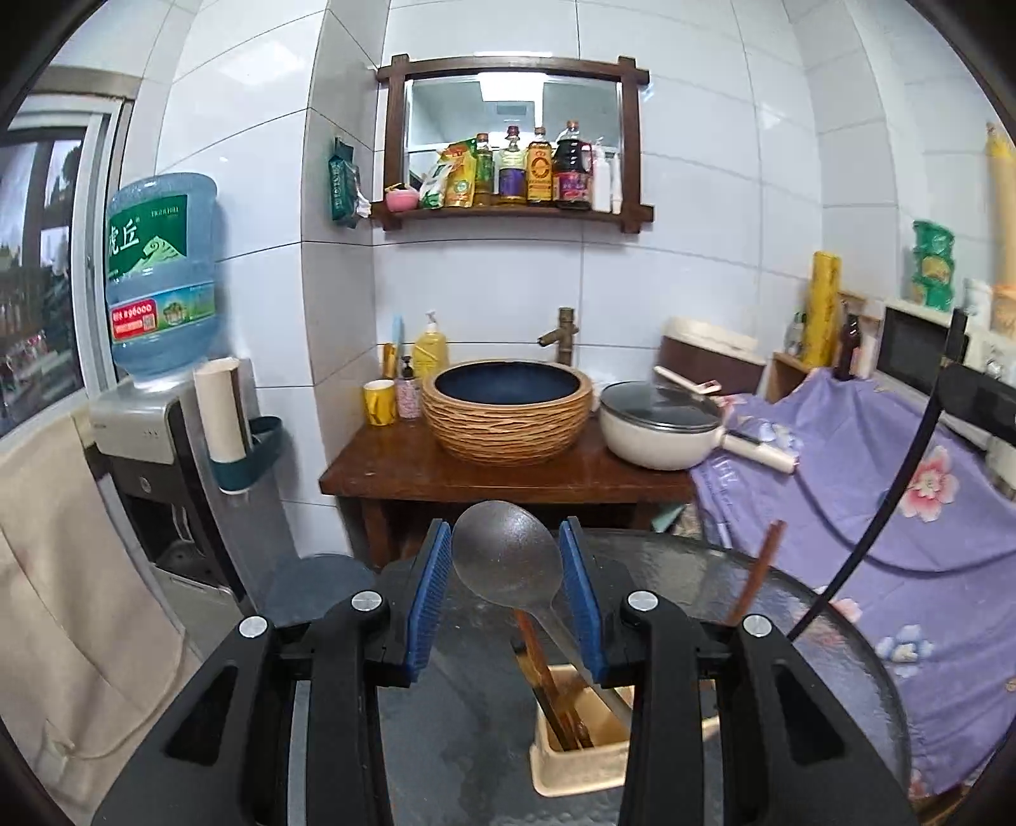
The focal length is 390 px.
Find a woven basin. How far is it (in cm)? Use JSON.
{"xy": [488, 411], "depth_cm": 72.3}
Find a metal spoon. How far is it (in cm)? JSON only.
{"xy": [506, 557], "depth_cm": 12.7}
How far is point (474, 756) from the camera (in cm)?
27.8
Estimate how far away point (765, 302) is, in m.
1.020
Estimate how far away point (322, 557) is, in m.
0.881
